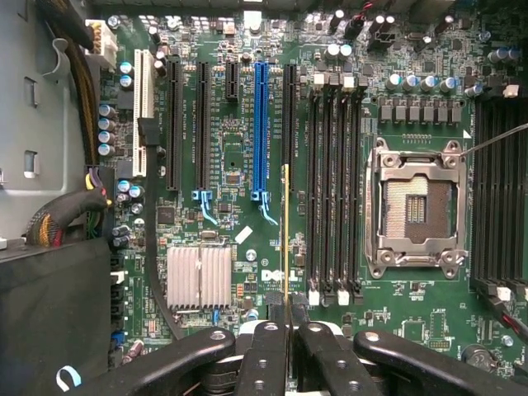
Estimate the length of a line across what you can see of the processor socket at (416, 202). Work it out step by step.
Physical span ≈ 8.3 cm
Edges: (416, 153), (416, 266)
Span in the image = 266 - 153 = 113 px
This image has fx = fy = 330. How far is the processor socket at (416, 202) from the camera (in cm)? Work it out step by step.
Distance = focal length × physical span / span in the image = 330 × 8.3 / 113 = 24.2 cm
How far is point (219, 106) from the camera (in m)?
0.234
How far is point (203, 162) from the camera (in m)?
0.225
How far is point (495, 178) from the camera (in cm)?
23.9
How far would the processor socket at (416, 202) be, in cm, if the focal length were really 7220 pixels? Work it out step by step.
Distance = focal length × physical span / span in the image = 7220 × 8.3 / 113 = 530.3 cm
